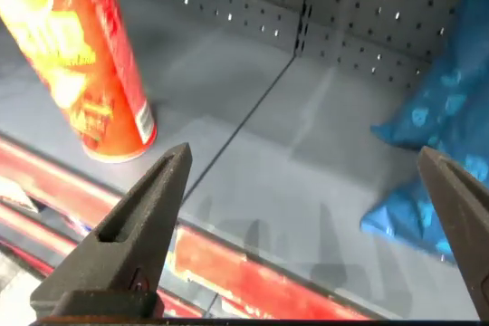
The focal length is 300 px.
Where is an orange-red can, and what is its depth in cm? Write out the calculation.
Position in the image: (87, 82)
Endpoints: (48, 90), (129, 39)
Apparent size = sqrt((129 - 48)^2 + (90 - 39)^2) = 96 px
Physical size: about 7.2 cm
Depth = focal length * physical size / apparent size = 300 * 7.2 / 96 = 22.5 cm
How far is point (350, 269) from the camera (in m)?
0.255
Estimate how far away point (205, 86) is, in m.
0.372
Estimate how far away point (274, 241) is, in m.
0.260
